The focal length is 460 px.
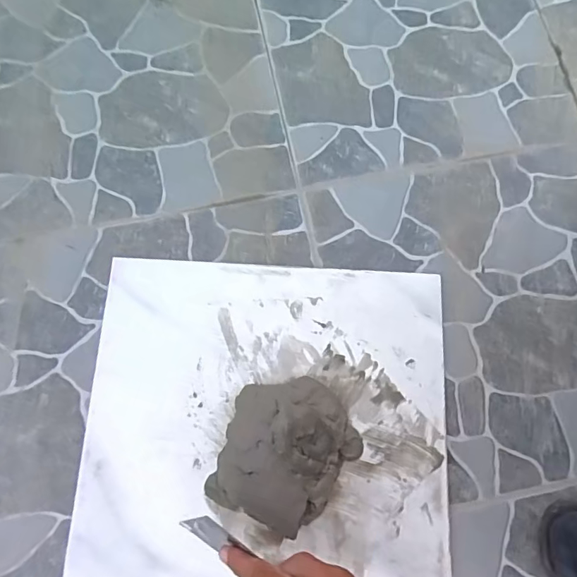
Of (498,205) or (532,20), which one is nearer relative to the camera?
(498,205)

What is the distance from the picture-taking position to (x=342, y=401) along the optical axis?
20.02 inches

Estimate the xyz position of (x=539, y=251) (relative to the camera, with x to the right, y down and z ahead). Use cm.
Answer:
(31.2, -4.6, 56.7)

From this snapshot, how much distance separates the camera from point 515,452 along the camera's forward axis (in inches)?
19.99

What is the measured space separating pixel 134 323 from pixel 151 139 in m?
0.239

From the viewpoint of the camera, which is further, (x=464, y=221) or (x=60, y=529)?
(x=464, y=221)

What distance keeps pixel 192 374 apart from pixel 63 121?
364mm

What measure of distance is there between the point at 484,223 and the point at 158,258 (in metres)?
0.403

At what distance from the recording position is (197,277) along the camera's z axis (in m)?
0.534

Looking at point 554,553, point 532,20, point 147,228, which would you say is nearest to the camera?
point 554,553

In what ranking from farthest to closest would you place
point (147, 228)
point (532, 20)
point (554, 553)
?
point (532, 20) → point (147, 228) → point (554, 553)

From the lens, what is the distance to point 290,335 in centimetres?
52.6

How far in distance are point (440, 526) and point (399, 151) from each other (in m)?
0.444

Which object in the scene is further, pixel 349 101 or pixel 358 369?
pixel 349 101

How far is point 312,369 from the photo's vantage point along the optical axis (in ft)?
1.697

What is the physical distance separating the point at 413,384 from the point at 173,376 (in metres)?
0.270

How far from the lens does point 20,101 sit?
1.907 ft

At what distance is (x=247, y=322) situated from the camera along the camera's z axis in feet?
1.733

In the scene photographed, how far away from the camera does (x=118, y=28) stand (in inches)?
23.98

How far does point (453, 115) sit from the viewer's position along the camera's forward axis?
1.980 feet

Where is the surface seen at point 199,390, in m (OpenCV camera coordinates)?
(-0.099, 0.113, 0.509)

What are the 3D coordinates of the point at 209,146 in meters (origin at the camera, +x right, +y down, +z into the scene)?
(-0.102, -0.182, 0.585)
